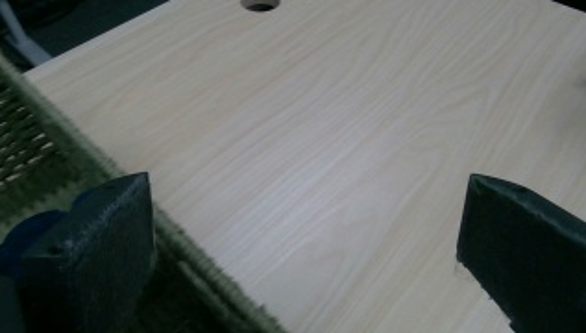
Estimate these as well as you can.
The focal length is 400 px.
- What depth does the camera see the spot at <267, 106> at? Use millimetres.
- About 384 millimetres.
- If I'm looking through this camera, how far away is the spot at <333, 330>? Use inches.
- About 10.3 inches.
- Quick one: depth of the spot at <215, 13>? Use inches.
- About 18.8 inches.
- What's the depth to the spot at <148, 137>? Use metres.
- About 0.355 metres.
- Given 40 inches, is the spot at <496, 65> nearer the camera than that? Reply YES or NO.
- YES.
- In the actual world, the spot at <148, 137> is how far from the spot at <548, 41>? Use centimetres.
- About 44.9 centimetres.
